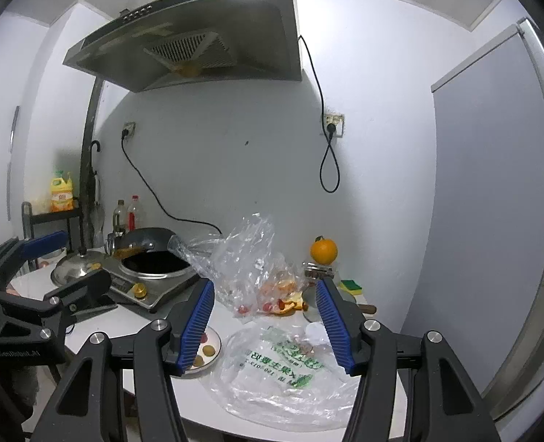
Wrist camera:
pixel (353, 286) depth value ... 81.3 cm
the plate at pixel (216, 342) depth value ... 44.4 cm
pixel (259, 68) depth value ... 77.8 cm
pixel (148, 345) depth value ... 6.4 cm
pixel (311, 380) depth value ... 36.5 cm
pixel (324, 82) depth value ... 78.8 cm
